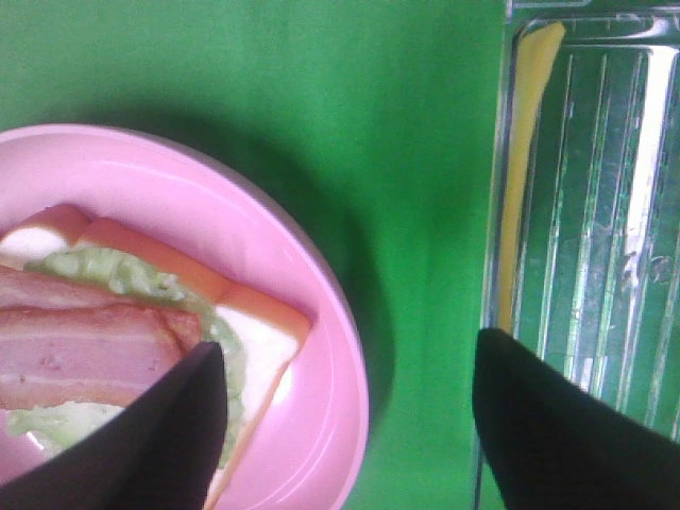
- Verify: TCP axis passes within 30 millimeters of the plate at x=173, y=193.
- no
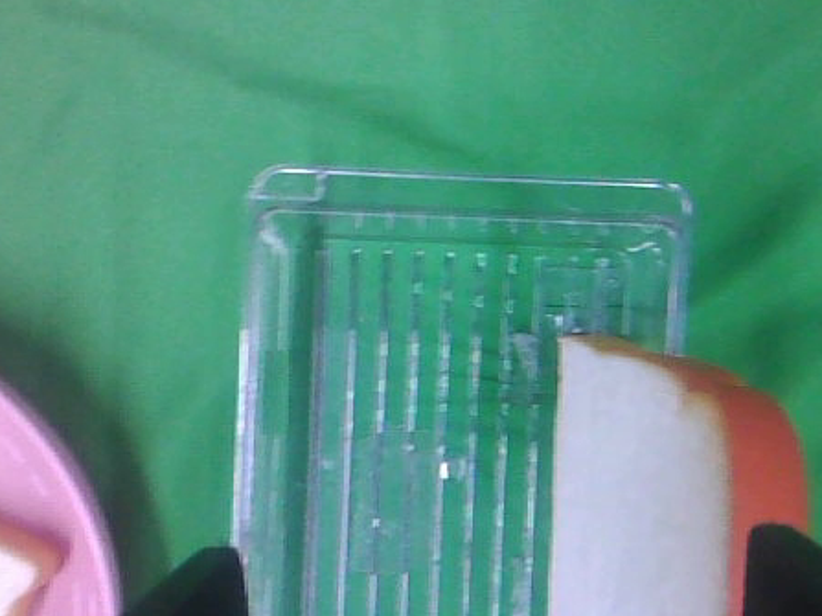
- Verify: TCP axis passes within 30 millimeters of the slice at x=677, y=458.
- no
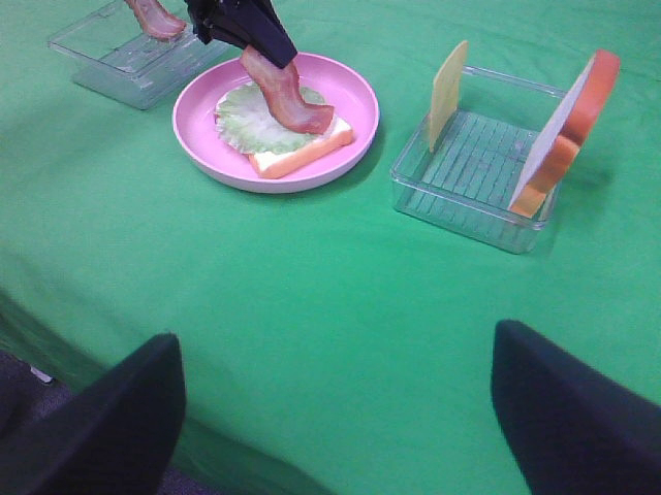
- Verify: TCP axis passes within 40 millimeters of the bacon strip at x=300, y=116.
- yes
